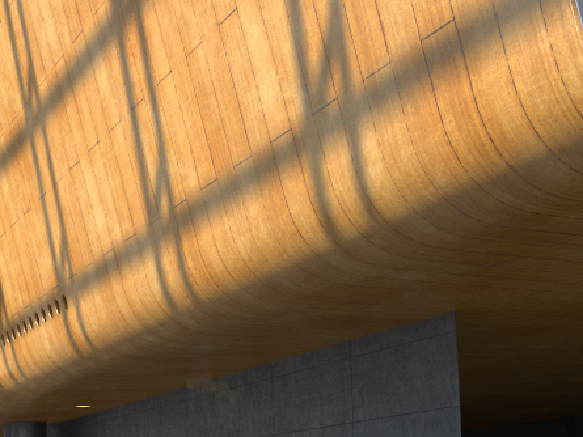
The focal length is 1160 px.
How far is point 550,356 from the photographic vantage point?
11660 mm

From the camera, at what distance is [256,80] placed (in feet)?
24.1

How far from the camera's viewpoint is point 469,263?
7.07 m

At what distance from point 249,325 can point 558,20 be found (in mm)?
4750

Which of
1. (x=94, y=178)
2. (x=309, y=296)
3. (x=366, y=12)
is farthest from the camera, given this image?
(x=94, y=178)

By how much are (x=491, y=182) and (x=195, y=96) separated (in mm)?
2991

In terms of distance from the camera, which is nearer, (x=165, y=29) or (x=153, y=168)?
(x=165, y=29)

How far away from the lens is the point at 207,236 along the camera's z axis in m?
8.34

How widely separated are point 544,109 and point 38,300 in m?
8.11

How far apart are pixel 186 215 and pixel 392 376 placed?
2.25 meters

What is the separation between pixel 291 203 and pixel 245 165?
23.2 inches

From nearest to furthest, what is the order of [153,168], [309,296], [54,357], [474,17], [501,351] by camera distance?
[474,17] → [309,296] → [153,168] → [501,351] → [54,357]

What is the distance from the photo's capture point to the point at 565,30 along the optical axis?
4.96 m

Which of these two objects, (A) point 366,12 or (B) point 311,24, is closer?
(A) point 366,12

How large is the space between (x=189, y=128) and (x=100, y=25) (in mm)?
1609

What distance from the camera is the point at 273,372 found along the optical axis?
11.5m

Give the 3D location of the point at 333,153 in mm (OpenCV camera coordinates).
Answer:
(240, -361, 6693)

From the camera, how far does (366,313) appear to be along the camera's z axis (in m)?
8.76

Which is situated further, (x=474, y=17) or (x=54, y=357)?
(x=54, y=357)

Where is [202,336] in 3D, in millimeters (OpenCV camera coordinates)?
(-755, 1002, 9748)

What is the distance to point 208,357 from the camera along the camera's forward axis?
1105cm

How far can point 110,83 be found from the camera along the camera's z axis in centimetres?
944

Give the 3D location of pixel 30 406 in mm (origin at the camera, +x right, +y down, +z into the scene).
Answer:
(-3516, 2527, 15452)
